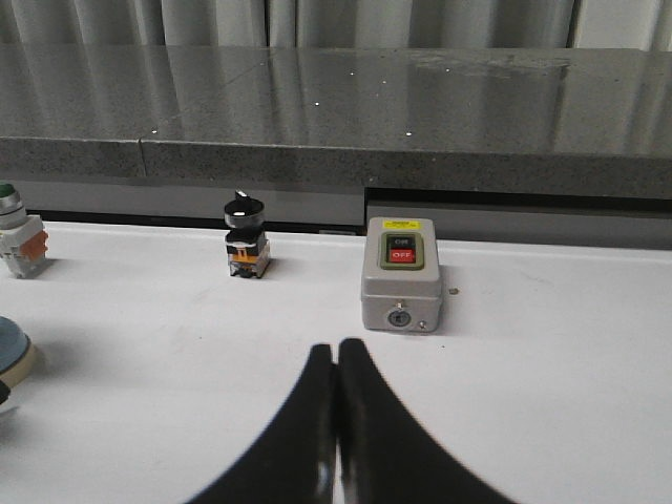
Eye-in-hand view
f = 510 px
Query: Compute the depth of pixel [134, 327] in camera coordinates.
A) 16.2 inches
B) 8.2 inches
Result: A) 16.2 inches
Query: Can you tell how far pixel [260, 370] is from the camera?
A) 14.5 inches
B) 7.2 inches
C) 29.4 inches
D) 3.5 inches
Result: A) 14.5 inches
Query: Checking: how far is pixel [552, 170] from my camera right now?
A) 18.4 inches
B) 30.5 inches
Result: A) 18.4 inches
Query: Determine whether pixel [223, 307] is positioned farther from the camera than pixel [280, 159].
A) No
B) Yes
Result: A) No
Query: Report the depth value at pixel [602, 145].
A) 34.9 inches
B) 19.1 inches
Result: B) 19.1 inches
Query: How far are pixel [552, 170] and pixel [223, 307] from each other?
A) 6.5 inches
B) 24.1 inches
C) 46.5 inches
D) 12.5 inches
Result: D) 12.5 inches
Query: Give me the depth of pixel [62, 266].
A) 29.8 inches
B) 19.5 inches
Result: B) 19.5 inches
